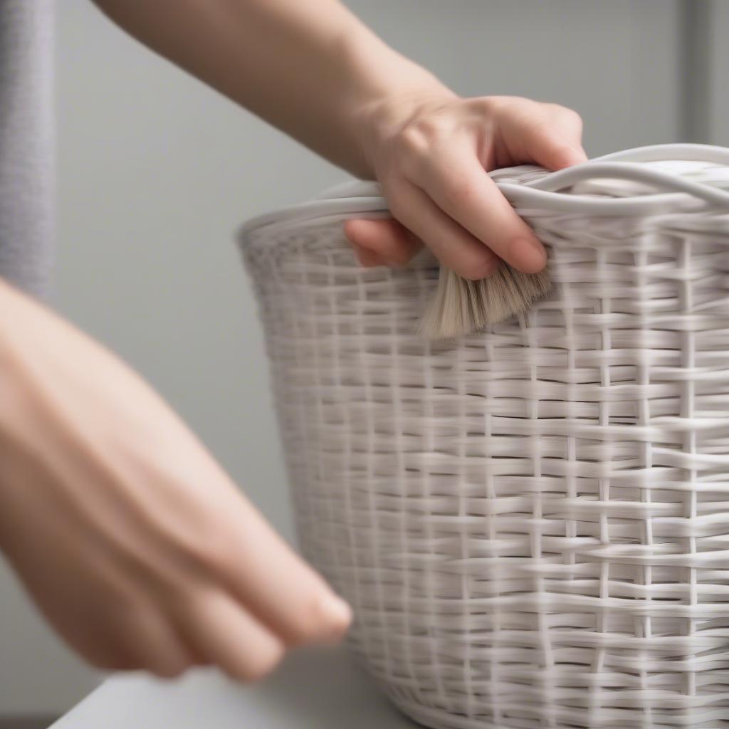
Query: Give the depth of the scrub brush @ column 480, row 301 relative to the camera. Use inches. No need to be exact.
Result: 27 inches.
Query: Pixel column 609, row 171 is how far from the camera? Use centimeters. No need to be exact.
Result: 63 centimeters.
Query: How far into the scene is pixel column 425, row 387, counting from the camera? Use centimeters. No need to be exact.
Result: 71 centimeters.
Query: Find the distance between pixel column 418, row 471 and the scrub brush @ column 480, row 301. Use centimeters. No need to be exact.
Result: 10 centimeters.
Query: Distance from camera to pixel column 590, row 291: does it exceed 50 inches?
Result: No.
